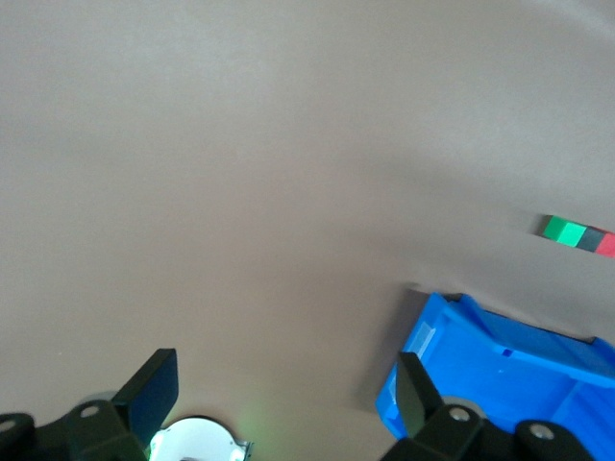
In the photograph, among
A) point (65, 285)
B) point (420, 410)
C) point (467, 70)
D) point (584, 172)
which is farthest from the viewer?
point (65, 285)

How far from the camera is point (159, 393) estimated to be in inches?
5.30

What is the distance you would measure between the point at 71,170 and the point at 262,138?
30.4 centimetres

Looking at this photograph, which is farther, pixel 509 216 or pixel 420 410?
pixel 509 216

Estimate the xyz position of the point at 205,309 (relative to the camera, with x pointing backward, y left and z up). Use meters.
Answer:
(-0.644, 0.182, -0.130)

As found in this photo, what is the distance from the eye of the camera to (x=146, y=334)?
2.172ft

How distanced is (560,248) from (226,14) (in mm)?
619

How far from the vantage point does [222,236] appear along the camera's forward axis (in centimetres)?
60.2

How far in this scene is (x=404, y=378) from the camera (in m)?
0.136

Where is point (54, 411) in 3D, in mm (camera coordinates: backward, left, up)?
(-719, 498, -345)

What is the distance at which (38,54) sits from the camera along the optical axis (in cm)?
52.4

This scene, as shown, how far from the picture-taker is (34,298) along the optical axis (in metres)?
0.643

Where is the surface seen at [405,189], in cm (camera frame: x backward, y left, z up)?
(-57.4, -14.6, 6.9)

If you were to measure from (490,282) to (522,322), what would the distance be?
98 mm

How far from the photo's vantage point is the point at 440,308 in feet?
1.873

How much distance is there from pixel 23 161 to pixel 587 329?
0.971 meters

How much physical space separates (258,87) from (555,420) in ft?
2.577

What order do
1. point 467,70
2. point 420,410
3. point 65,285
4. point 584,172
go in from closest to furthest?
point 420,410, point 467,70, point 584,172, point 65,285

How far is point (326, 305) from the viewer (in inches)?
25.08

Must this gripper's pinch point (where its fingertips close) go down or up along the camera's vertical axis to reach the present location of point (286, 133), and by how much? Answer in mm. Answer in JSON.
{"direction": "up", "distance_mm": 213}

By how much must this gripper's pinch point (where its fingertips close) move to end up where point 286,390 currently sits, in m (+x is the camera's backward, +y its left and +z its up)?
(-0.530, 0.034, -0.229)

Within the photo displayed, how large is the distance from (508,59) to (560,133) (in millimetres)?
137

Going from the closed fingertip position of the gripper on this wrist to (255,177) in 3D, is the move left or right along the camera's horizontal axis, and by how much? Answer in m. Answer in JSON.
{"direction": "left", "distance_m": 0.075}

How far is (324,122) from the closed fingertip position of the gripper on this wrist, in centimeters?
44.5

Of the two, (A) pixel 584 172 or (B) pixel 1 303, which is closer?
(A) pixel 584 172

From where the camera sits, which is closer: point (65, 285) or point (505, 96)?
point (505, 96)

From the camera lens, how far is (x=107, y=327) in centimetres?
65.9
